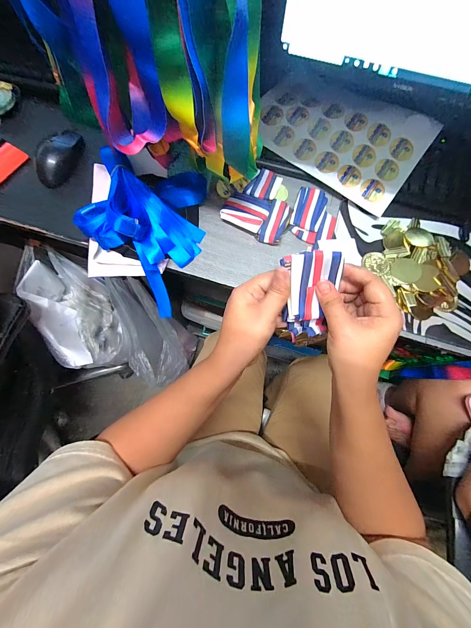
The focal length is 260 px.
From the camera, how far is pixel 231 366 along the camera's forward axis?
10.23 inches

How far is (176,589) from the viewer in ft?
0.547

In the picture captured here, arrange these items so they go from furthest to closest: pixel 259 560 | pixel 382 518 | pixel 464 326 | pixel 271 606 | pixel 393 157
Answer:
pixel 393 157
pixel 464 326
pixel 382 518
pixel 259 560
pixel 271 606

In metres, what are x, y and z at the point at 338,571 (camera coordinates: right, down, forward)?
(0.083, 0.207, 0.209)

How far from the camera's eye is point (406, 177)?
452 millimetres

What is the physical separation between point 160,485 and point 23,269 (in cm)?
57.9

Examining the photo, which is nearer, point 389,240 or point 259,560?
point 259,560

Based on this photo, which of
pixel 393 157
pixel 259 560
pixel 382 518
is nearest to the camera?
pixel 259 560

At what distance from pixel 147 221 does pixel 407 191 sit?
44.3 centimetres

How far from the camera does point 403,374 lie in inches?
23.04

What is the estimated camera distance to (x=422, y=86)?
0.411 meters

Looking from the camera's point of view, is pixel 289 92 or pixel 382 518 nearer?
pixel 382 518

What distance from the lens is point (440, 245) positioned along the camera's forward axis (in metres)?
0.428

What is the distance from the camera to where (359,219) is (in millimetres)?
459

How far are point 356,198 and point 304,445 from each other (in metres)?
0.465

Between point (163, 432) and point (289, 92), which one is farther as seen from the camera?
point (289, 92)

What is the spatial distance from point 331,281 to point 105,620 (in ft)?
0.968

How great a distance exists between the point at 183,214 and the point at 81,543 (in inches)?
16.49

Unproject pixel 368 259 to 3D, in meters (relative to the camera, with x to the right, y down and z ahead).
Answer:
(0.222, -0.091, 0.434)

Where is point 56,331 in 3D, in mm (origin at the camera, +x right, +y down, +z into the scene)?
(-407, 40, 590)

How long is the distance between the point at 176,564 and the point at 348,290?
0.892 feet

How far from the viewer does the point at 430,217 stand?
0.453 meters

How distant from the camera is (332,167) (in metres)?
0.456
